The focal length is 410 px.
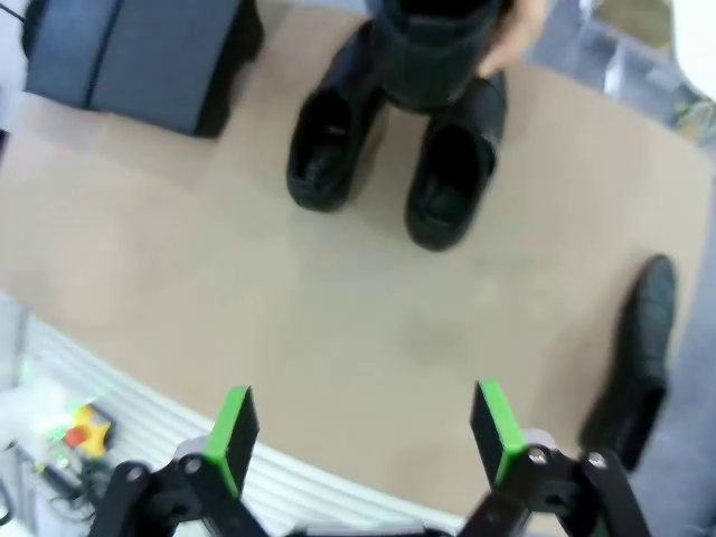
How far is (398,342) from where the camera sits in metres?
0.48

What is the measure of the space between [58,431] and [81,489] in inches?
6.61

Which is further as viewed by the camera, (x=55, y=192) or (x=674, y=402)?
(x=674, y=402)

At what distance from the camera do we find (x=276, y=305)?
19.53 inches

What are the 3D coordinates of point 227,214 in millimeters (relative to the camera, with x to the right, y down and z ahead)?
(-170, -79, 503)

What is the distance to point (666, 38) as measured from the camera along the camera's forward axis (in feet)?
3.45

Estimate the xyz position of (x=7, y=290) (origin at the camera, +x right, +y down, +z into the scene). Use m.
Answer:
(-0.670, 0.028, 0.563)

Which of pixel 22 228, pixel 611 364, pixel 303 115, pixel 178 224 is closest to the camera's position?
pixel 303 115

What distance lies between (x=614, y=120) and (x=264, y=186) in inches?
18.66

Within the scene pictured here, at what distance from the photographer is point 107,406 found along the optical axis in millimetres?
687

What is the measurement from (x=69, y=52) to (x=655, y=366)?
91.4 centimetres

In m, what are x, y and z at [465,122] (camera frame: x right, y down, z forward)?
(0.104, -0.150, 0.369)

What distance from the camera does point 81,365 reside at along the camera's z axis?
0.70 m

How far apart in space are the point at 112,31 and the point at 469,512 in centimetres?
84.1

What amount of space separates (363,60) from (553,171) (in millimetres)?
265

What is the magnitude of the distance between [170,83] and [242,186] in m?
0.17

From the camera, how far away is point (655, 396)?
1.211 ft

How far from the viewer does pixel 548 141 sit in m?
0.45

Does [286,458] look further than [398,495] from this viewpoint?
Yes

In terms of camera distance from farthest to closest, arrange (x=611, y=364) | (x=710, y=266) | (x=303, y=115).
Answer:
(x=710, y=266), (x=611, y=364), (x=303, y=115)

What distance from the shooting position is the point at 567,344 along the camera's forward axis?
1.482 ft

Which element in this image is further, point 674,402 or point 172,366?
point 674,402

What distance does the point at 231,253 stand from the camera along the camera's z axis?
0.50 metres
